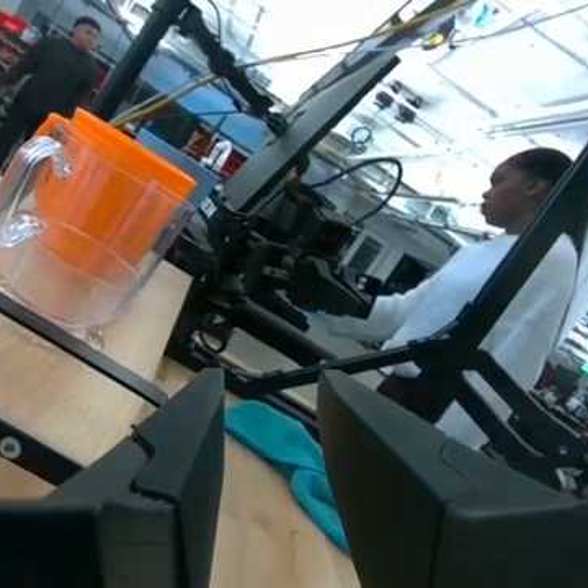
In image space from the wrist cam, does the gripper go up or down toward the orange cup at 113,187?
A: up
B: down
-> A: up
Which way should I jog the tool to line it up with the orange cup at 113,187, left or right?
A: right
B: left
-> B: left
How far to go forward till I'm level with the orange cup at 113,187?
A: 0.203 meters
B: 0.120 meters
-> A: 0.203 meters
